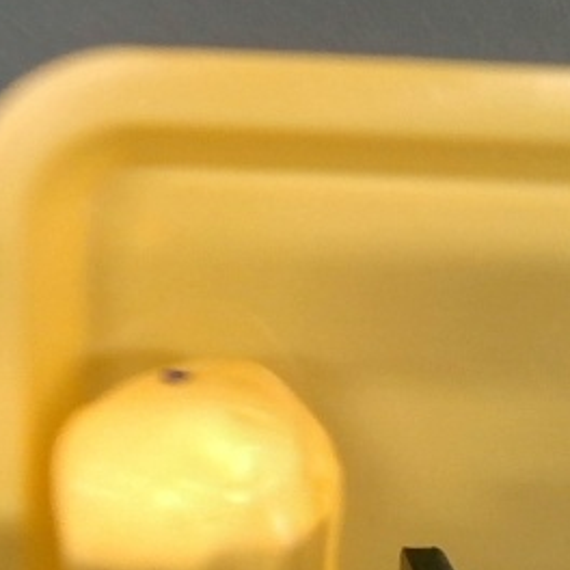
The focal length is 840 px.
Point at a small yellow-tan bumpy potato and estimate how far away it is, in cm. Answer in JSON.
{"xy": [199, 551], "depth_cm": 15.8}
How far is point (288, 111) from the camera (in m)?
0.167
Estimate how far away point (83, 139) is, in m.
0.166
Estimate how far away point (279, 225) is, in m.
0.184
